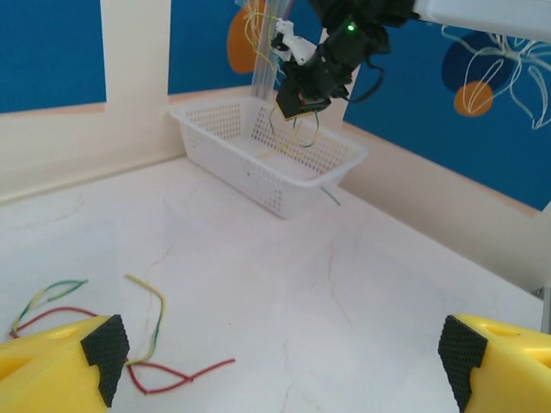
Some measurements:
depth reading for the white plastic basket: 827 millimetres
